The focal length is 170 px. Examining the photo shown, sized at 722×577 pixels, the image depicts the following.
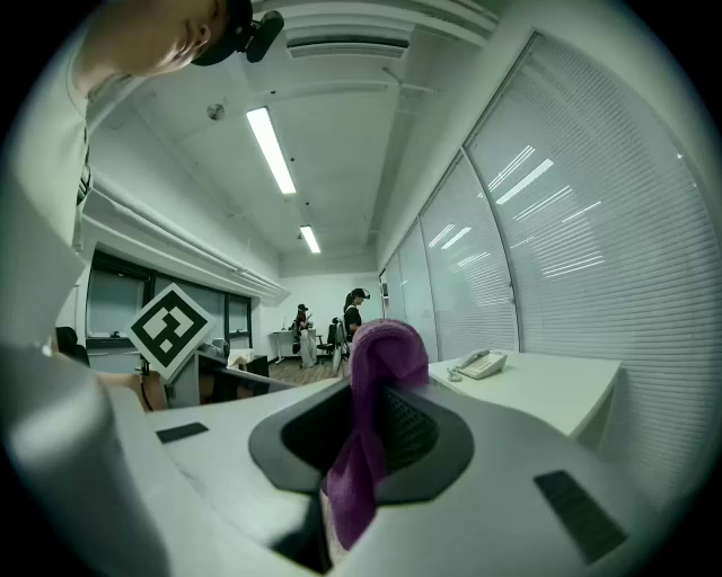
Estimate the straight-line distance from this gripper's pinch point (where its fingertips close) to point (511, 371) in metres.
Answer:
0.88

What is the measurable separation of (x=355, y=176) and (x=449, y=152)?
73.10 inches

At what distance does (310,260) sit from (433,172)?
4.39 m

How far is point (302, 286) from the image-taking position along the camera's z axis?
5049 mm

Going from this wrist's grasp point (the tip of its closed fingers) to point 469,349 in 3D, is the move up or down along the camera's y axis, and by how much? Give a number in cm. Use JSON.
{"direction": "down", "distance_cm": 45.5}

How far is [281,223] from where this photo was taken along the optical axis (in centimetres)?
359.3

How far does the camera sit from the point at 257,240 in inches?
145.73

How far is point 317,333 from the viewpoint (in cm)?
481.6

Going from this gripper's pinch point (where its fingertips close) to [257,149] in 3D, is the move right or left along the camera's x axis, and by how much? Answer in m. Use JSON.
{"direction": "left", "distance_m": 1.455}

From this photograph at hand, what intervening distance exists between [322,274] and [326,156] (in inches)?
135.71

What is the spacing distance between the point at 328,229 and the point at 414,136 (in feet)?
9.98

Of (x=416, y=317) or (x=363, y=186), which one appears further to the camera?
(x=363, y=186)

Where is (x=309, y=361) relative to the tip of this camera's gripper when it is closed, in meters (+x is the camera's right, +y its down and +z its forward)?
(-1.301, 1.632, 3.789)

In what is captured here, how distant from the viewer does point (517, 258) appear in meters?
0.83

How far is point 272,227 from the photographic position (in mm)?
3650

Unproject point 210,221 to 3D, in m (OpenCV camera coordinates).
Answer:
(-2.494, -1.159, 2.108)

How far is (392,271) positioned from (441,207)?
7.292 ft

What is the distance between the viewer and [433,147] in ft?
4.72

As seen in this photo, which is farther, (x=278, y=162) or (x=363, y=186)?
(x=363, y=186)

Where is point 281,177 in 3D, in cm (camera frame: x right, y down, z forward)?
(-101.0, -142.1, 175.4)

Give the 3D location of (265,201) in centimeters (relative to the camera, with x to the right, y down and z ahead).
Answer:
(-186.6, -174.7, 277.4)

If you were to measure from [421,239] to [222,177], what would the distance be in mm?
3241

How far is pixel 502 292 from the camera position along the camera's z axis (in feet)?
3.16

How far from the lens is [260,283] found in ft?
11.38

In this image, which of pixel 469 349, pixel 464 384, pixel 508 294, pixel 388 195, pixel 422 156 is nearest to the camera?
pixel 464 384

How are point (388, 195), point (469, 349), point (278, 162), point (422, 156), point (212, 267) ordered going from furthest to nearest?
point (388, 195) → point (212, 267) → point (422, 156) → point (278, 162) → point (469, 349)

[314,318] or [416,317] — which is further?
[314,318]
